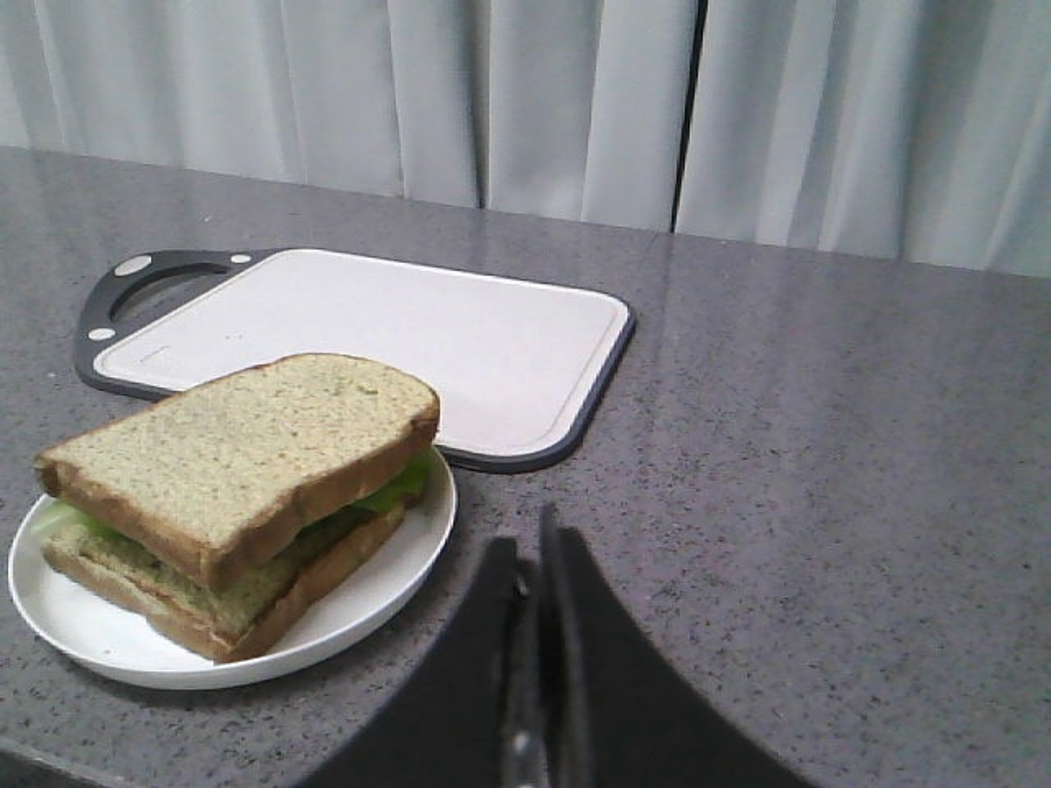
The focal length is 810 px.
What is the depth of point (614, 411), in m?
0.484
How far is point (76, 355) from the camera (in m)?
0.513
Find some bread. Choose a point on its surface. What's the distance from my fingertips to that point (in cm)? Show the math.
Where the fingertips would meet: at (541, 597), depth: about 11.7 cm
Bread: at (214, 476), depth: about 30.6 cm
Forward = object depth - fingertip depth = 30.6 - 11.7 = 18.9 cm
Right of the fingertips: about -11.8 cm
Down from the fingertips: about 0.6 cm
Total distance = sqrt(forward^2 + right^2 + down^2) = sqrt(18.9^2 + (-11.8)^2 + 0.6^2) = 22.3 cm
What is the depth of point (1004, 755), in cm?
28.6
